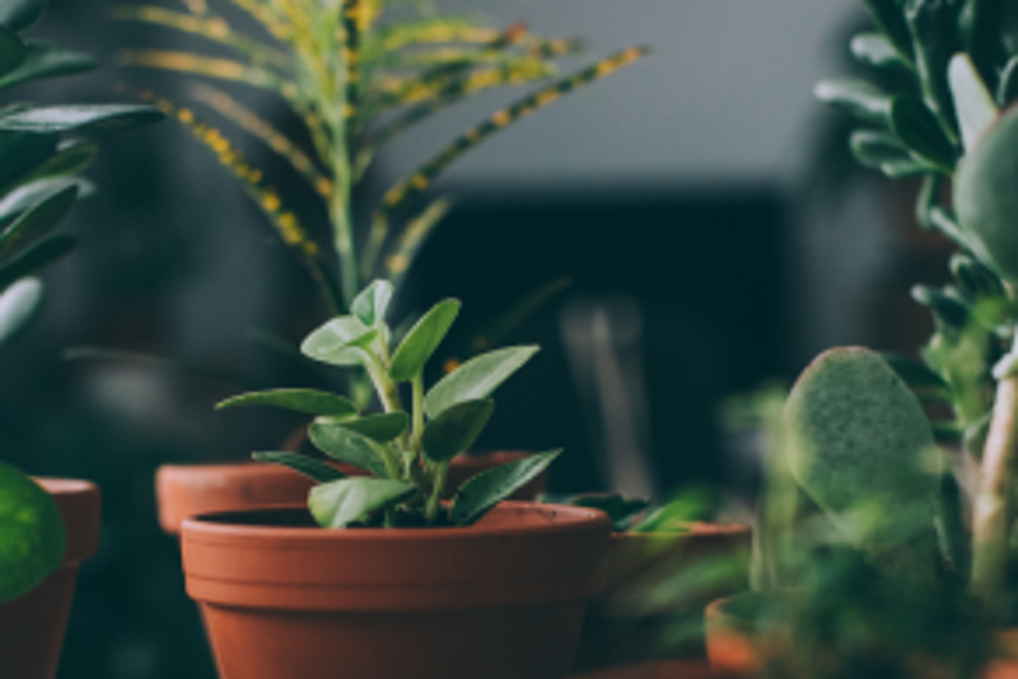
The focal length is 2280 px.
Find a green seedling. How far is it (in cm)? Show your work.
Position in the image: (397, 428)
Edge pixels: (302, 351), (515, 491)
Size in pixels = √((515 − 302)² + (491 − 351)²) = 255 px
Actual size ≈ 6.6 cm
Depth = focal length × actual size / size in pixels = 2280 × 6.6 / 255 = 59.0 cm
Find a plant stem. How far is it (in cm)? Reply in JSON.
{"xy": [1009, 446], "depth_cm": 55.3}
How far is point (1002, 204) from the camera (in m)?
0.485
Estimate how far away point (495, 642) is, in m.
0.583
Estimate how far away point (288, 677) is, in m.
0.591
